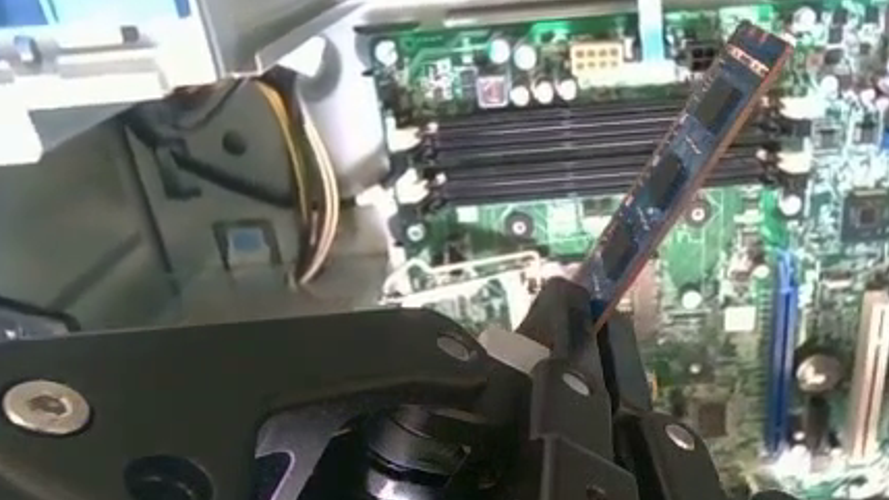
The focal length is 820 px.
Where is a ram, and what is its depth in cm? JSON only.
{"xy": [668, 193], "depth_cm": 14.6}
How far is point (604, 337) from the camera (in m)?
0.149
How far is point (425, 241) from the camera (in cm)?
34.9
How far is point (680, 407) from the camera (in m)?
0.394
